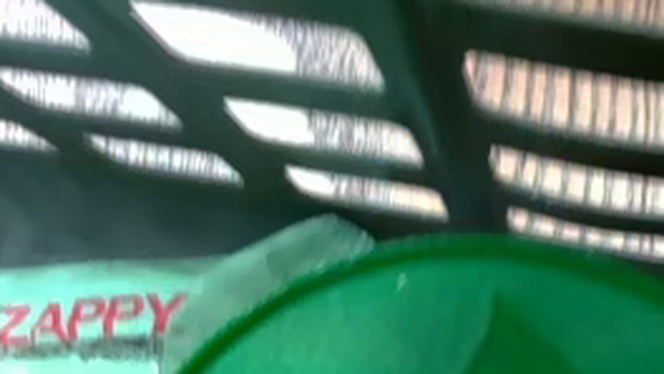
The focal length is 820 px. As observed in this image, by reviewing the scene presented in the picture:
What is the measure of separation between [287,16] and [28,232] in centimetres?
11.6

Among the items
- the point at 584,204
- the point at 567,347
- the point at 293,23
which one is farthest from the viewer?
the point at 584,204

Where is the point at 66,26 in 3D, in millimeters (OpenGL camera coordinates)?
(-29, 18, -103)

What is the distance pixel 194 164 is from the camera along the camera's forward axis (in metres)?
0.14

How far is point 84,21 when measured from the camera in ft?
0.33

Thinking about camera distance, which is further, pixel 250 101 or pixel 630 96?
pixel 250 101

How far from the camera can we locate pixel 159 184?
16.0 cm

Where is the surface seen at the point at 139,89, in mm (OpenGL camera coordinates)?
(-24, 12, -116)

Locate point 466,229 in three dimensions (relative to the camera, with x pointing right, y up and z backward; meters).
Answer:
(0.023, -0.007, -0.136)

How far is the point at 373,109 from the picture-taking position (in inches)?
3.91

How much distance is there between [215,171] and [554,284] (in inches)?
3.46

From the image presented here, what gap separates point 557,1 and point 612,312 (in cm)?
2.5

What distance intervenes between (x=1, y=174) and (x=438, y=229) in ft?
0.30

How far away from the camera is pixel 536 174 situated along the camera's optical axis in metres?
0.10

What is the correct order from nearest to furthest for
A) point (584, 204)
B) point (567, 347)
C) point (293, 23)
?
point (567, 347)
point (293, 23)
point (584, 204)

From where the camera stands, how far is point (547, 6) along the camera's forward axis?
66 mm

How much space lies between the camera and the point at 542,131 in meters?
0.09

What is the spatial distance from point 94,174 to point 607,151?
4.20 inches

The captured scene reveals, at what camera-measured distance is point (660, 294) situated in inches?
2.46

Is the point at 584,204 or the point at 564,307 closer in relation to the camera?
the point at 564,307

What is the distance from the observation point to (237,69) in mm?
101

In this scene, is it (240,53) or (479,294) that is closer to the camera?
(479,294)
